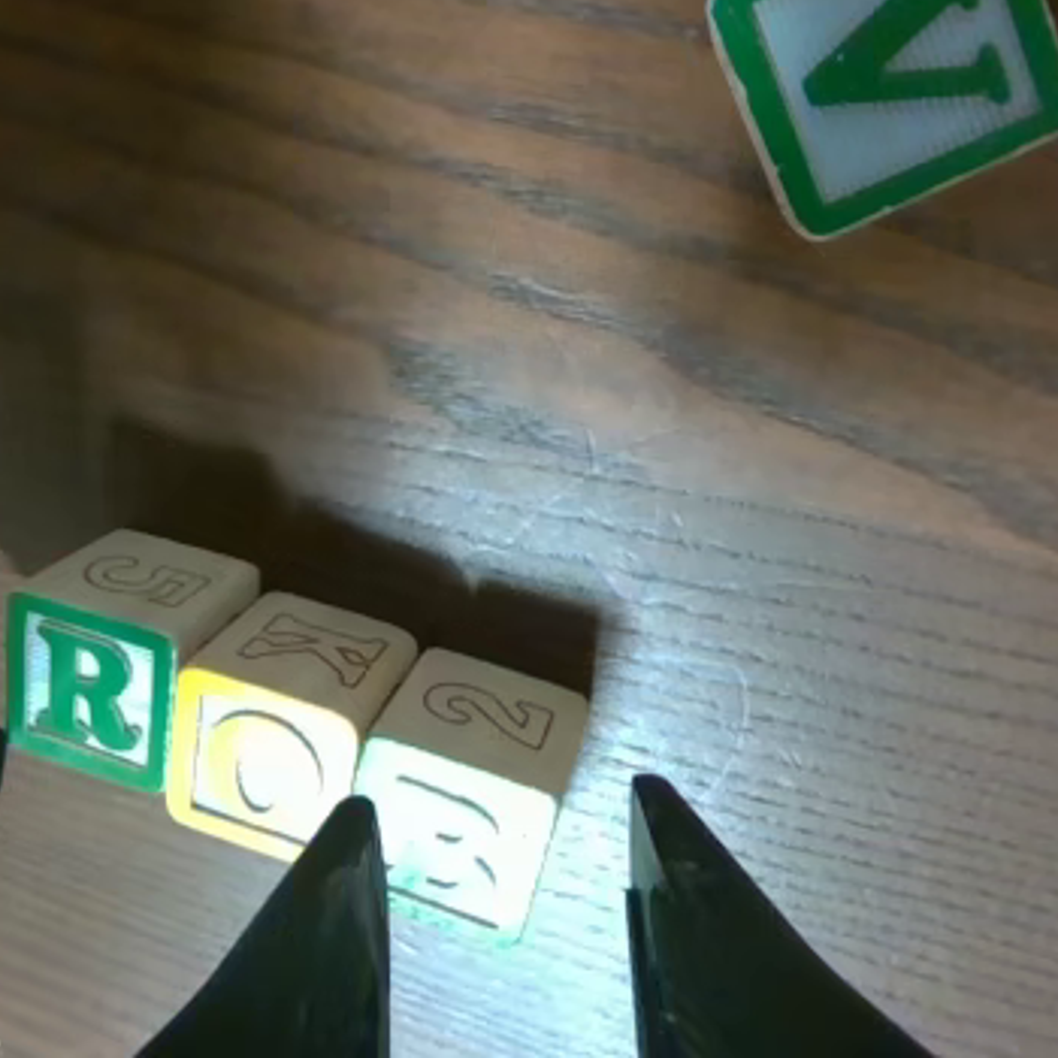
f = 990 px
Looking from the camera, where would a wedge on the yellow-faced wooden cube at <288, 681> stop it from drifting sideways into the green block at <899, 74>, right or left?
right

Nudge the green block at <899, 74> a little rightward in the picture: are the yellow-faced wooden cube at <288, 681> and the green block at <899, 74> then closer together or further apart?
further apart

